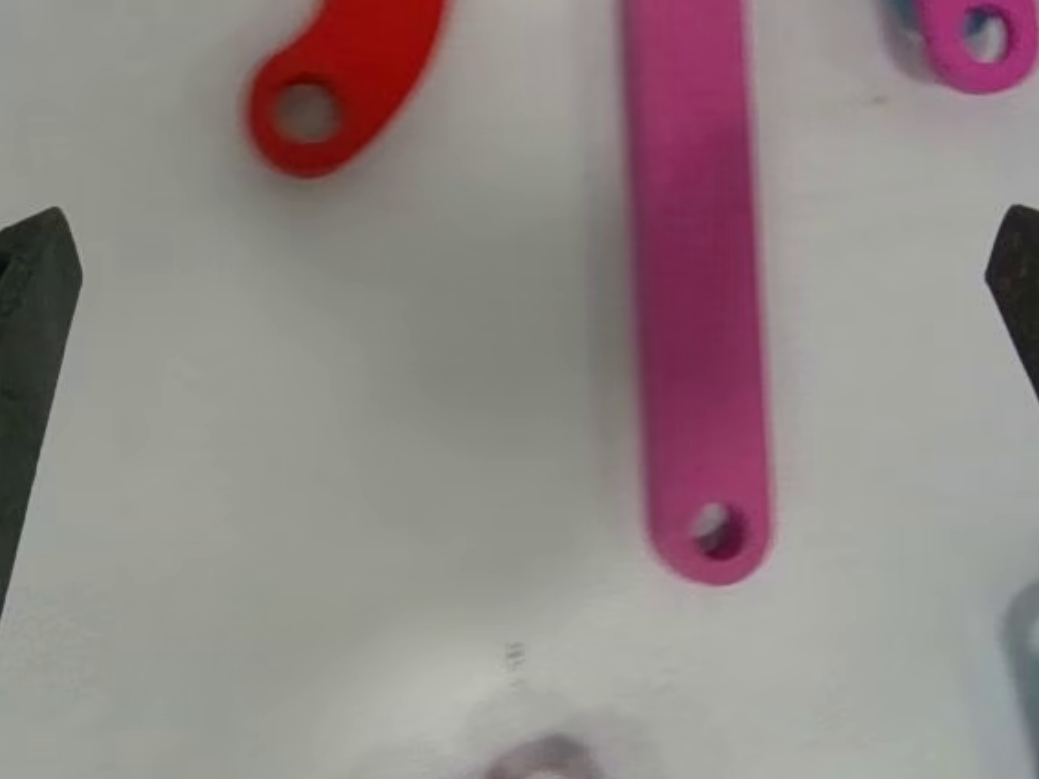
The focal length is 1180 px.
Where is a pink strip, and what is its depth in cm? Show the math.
Location: (706, 509)
Opposite edges: (629, 161), (750, 155)
Span in the image = sqrt((750 - 629)^2 + (161 - 155)^2) = 121 px
Actual span: about 1.9 cm
Distance from the camera = focal length * actual span / span in the image = 1180 * 1.9 / 121 = 18.5 cm
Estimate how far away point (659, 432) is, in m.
0.176
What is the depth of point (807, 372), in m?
0.187
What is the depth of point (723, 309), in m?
0.179
